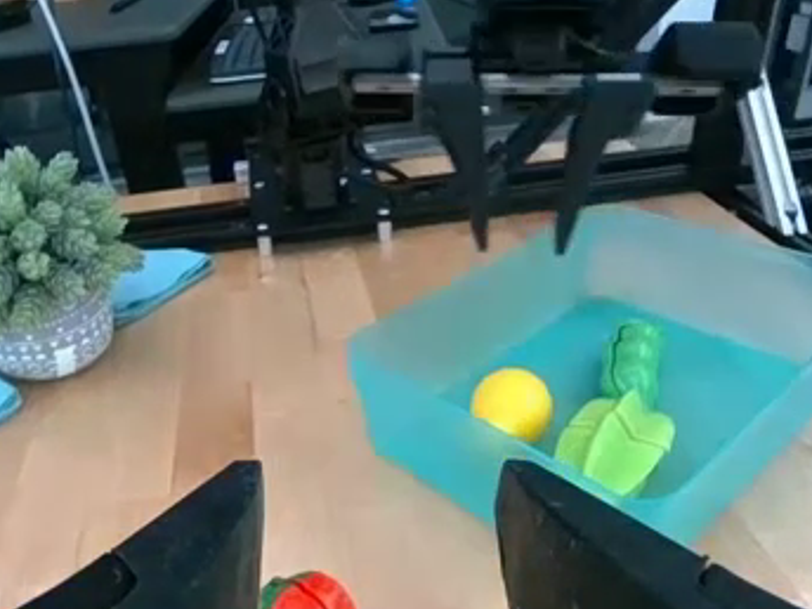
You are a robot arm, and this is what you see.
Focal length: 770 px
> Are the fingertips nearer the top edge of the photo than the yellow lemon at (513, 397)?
no
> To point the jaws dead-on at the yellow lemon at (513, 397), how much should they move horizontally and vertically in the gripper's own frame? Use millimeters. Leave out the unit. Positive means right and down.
99, 103
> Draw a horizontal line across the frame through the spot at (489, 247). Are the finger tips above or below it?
below
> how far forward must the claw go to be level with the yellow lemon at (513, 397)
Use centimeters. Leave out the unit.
28.0
